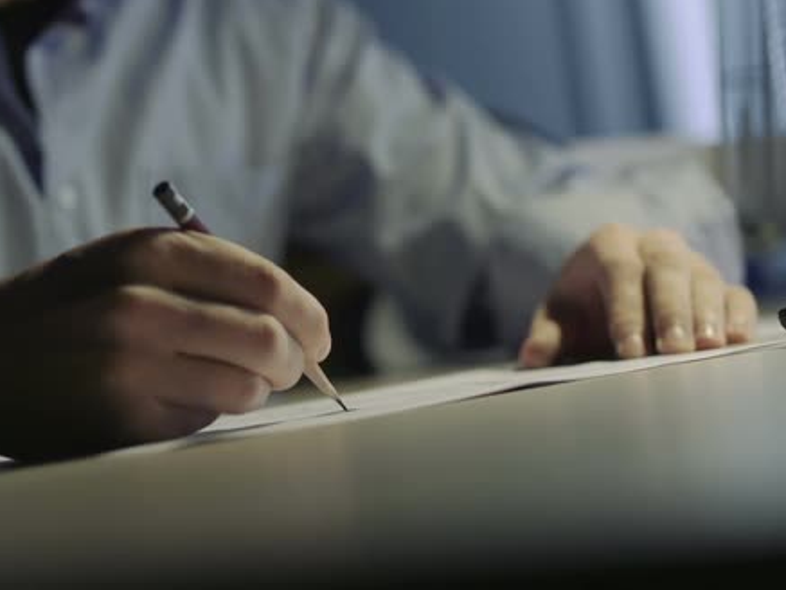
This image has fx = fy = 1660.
| the white paper sheet at (360, 403) range from camera | 82 cm |
| the pencil at (198, 225) depth (from camera) | 76 cm |
| distance camera to pixel (85, 303) | 73 cm |
